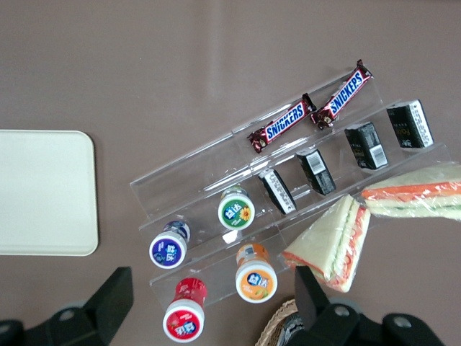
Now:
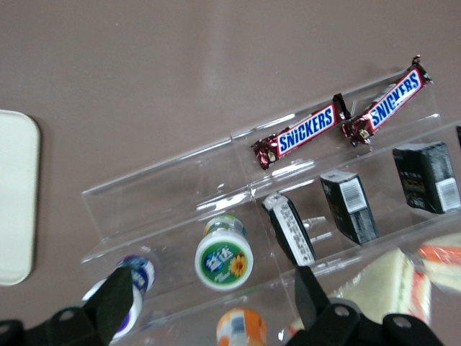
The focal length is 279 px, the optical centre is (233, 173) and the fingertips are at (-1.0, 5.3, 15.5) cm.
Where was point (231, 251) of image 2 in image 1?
[240, 205]
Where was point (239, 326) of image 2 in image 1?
[250, 251]
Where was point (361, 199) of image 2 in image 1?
[321, 165]
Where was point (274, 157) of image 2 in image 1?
[264, 143]
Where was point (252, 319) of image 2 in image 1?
[258, 248]
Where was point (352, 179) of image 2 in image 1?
[314, 152]
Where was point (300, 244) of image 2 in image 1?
[285, 198]
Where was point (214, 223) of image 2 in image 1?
[227, 192]
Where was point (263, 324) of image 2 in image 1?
[266, 251]
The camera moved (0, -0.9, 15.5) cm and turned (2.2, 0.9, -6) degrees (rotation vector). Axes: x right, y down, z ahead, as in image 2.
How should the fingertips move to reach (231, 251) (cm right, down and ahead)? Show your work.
Match in image 1: (240, 205)
Lens distortion: small
Corrected for the turn = (240, 205) rotated by (-2.2, -0.9, 6) degrees = (232, 216)
Parallax in y = 216 - 251 = -35 px
Pixels from centre = 216 - 173 = 43 px
Depth = (focal length * move down - pixels from centre * move ahead) / parallax = (279 * (-0.9) - 43 * 15.5) / (-35) = (-251.1 - 666.5) / (-35) = -917.6 / (-35) = 26.2 cm
Right of the camera = (x - centre x) * depth / focal length = (231 - 233) * 26.2 / 279 = -0.2 cm
Down from the camera = (y - centre y) * depth / focal length = (251 - 173) * 26.2 / 279 = 7.3 cm
From the fingertips = (right, down, depth) - fingertips = (-0.2, 7.3, 26.2) - (-1.0, 5.3, 15.5) = (0.8, 2.0, 10.7) cm
Would the fingertips close on that exact spot? no
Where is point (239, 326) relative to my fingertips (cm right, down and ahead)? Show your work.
Match in image 1: (250, 251)
Lens distortion: small
Corrected for the turn = (250, 251) rotated by (-2.2, -0.9, 6) degrees = (237, 264)
Parallax in y = 264 - 326 = -62 px
Pixels from centre = 264 - 173 = 91 px
Depth = (focal length * move down - pixels from centre * move ahead) / parallax = (279 * (-0.9) - 91 * 15.5) / (-62) = (-251.1 - 1410.5) / (-62) = -1661.6 / (-62) = 26.8 cm
Right of the camera = (x - centre x) * depth / focal length = (239 - 233) * 26.8 / 279 = 0.6 cm
Down from the camera = (y - centre y) * depth / focal length = (326 - 173) * 26.8 / 279 = 14.7 cm
From the fingertips = (right, down, depth) - fingertips = (0.6, 14.7, 26.8) - (-1.0, 5.3, 15.5) = (1.6, 9.4, 11.3) cm
Would the fingertips close on that exact spot? no
